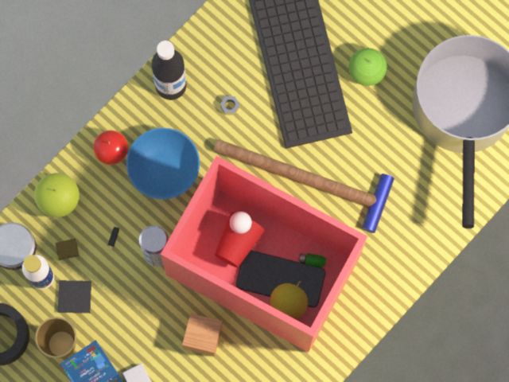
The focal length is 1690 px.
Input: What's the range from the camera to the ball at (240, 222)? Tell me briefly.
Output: The z-distance from the camera to the ball at (240, 222) is 3.06 metres.
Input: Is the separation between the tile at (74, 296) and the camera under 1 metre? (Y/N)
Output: N
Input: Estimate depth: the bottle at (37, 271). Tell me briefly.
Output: Seen from the camera, the bottle at (37, 271) lies at a depth of 3.02 metres.
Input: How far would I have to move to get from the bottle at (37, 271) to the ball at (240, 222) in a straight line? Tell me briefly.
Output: The estimated distance from the ball at (240, 222) to the bottle at (37, 271) is 0.37 metres.
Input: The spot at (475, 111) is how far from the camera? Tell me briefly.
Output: From the viewpoint of this photo, the spot at (475, 111) is 3.21 metres away.
